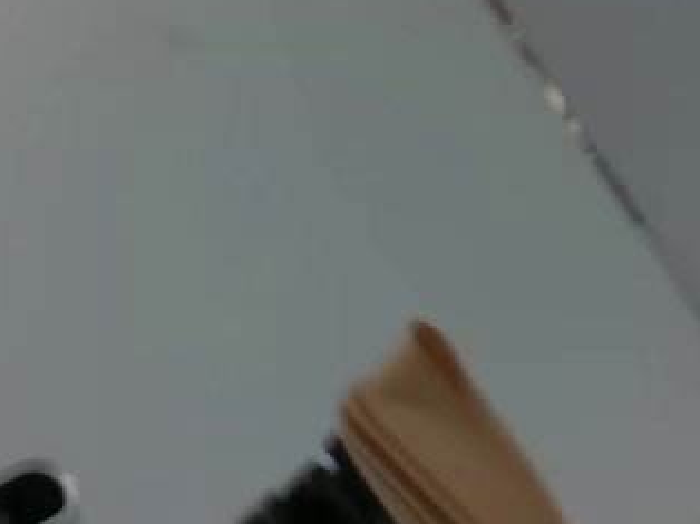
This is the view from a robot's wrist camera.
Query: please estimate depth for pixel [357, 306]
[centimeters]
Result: 80.3 centimeters or so.
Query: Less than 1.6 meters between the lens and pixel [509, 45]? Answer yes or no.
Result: yes
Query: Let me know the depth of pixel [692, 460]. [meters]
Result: Roughly 0.842 meters from the viewpoint.
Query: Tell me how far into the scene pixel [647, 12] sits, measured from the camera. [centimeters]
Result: Maybe 71.0 centimeters.
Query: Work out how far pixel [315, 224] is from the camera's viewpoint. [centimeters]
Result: Somewhere near 80.0 centimeters.
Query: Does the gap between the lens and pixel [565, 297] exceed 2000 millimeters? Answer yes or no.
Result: no
